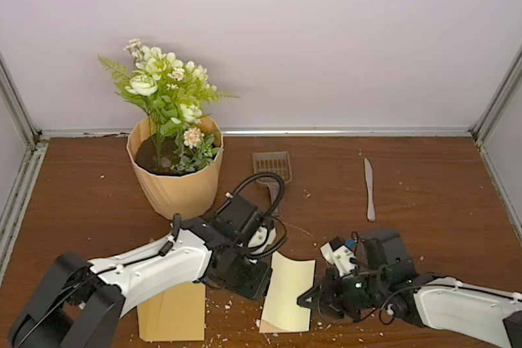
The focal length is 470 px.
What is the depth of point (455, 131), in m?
1.269
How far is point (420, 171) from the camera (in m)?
1.175
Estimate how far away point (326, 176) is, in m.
1.134
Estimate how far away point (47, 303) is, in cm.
49.8
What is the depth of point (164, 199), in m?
0.981
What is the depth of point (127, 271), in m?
0.536
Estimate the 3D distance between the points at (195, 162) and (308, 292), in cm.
34.3
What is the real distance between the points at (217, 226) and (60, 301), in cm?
27.4
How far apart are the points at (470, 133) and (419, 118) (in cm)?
15.7
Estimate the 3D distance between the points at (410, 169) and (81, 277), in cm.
89.9
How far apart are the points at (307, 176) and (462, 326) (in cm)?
57.4
